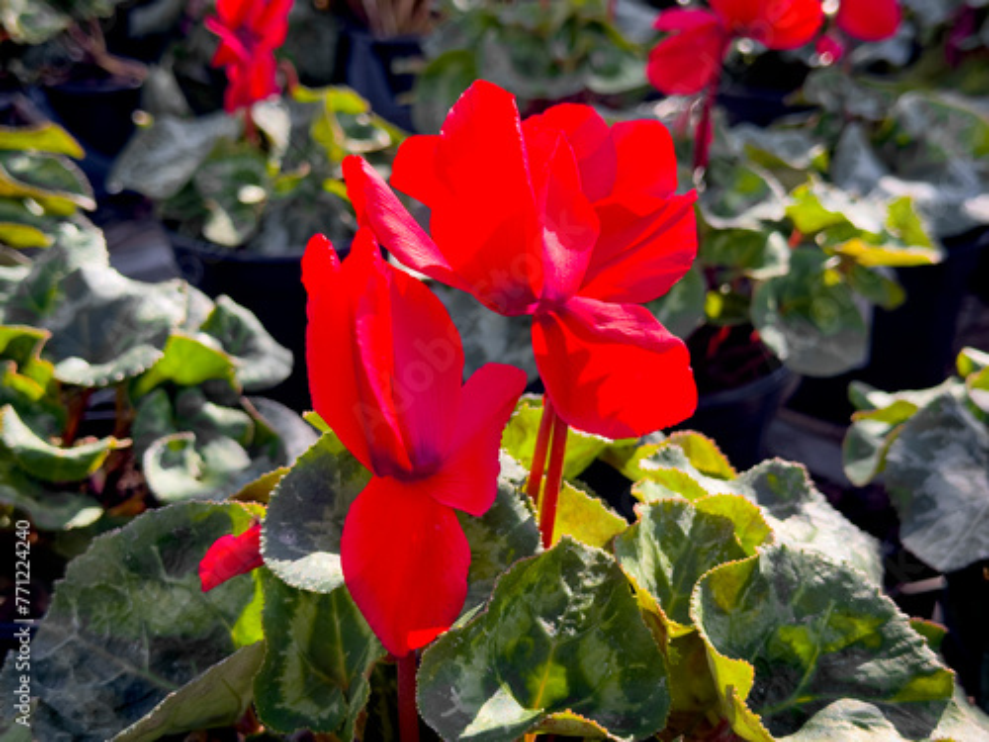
How far would I have to move to get from the red cyclamen flower seen at (x=402, y=436) to the cluster of red flowers seen at (x=513, y=256) in a straight line (mm)?
33 mm
Depth reading at the cluster of red flowers seen at (x=513, y=256) (mm)?
239 mm
At what distance from the camera does the curled flower petal seen at (x=479, y=198) appear (mm)?
238 mm
Say how far the surface at (x=228, y=624) is from the curled flower petal seen at (x=479, y=198). Use mm.
121 mm
